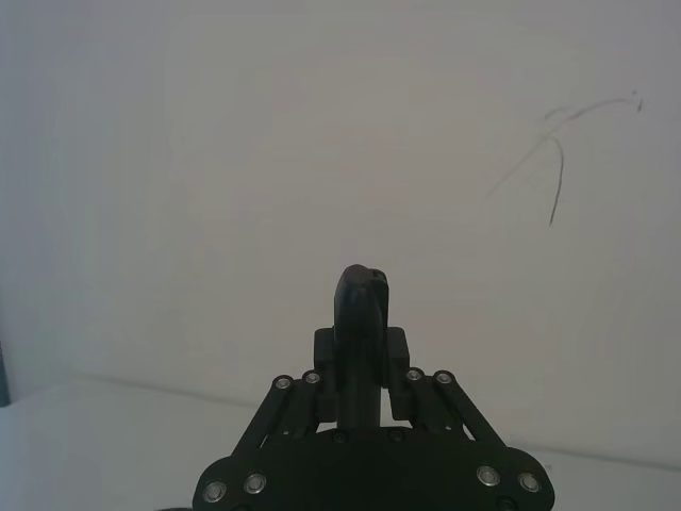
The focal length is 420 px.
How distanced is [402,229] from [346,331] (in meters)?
0.44

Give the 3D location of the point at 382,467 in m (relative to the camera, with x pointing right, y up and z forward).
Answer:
(0.010, -0.052, 0.102)

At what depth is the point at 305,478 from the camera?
0.326 feet

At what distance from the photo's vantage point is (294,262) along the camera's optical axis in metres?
0.63

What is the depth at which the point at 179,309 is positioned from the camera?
70.8 cm

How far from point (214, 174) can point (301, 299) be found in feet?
0.76

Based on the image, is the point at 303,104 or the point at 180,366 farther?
the point at 180,366

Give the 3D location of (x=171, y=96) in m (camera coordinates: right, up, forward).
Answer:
(-0.248, 0.233, 0.613)

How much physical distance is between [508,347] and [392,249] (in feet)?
0.68

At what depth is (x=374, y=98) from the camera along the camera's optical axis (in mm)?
541

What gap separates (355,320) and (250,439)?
0.05 m

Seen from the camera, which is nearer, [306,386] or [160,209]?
[306,386]

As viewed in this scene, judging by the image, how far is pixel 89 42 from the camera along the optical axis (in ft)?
2.05

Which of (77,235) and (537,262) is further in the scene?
(77,235)

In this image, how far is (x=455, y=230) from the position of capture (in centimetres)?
55.8

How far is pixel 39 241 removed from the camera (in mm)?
750

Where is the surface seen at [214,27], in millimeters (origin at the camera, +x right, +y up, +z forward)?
(-173, 312, 571)

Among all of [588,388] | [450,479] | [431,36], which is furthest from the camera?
[588,388]

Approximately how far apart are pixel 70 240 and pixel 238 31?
46.7 centimetres

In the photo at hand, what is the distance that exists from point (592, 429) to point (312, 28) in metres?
0.65

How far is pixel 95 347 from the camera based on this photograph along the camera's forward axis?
0.78m

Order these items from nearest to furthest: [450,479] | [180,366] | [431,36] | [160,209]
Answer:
[450,479], [431,36], [160,209], [180,366]

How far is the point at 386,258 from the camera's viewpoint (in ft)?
1.94
